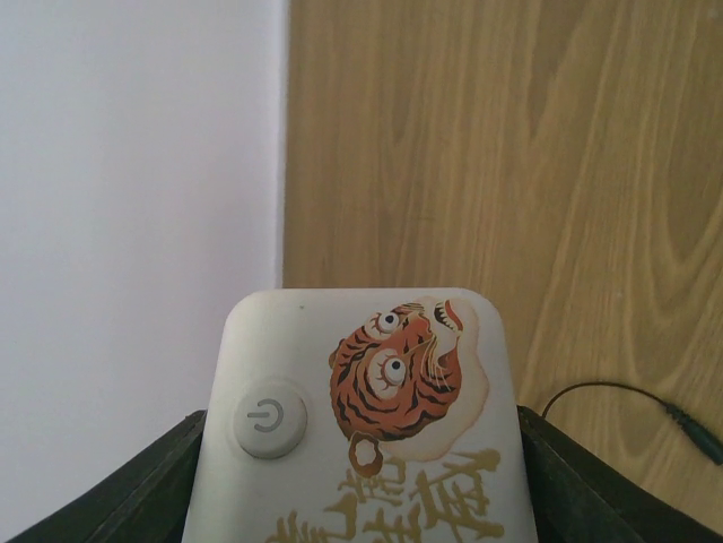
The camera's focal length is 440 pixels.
point (267, 337) depth ... 9 cm
camera depth of point (590, 410) ... 22 cm
point (528, 363) → point (403, 505) length ... 19 cm
depth to point (475, 393) ... 8 cm
point (528, 363) depth value ... 24 cm
distance camera to point (340, 343) ... 8 cm
real distance point (267, 337) to point (590, 410) ... 20 cm
